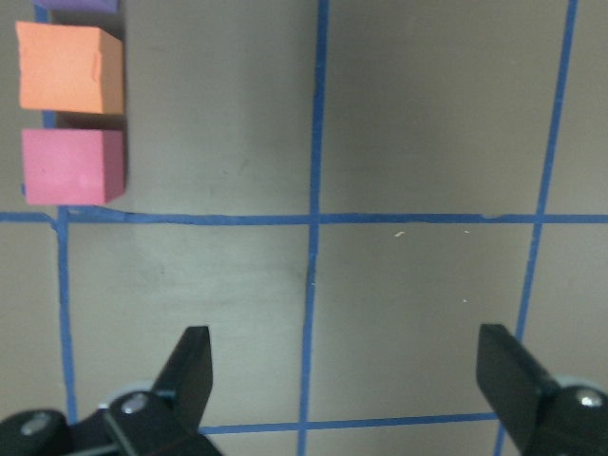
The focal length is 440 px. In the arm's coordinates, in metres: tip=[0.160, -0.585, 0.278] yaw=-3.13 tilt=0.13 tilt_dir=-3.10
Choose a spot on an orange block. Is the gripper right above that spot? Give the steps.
Orange block: at (70, 64)
Where the gripper would land: (291, 208)
Offset right in the picture ≈ -0.166 m
Offset up in the picture ≈ 0.126 m
Picture right, in the arm's axes = (cos(yaw), sin(yaw)) = (cos(-3.13), sin(-3.13)) = (-1.000, -0.012)
Picture up, in the arm's axes = (-sin(yaw), cos(yaw)) = (0.012, -1.000)
Move = offset right × picture right + offset up × picture up = -0.166 × (-1.000, -0.012) + 0.126 × (0.012, -1.000) = (0.168, -0.124) m
Goal = tip + move = (0.160, -0.585) + (0.168, -0.124) = (0.328, -0.709) m
Length of the move = √(0.168² + (-0.124)²) = 0.209 m
Lined up (within 0.02 m)? 0.209 ≥ 0.02, so no
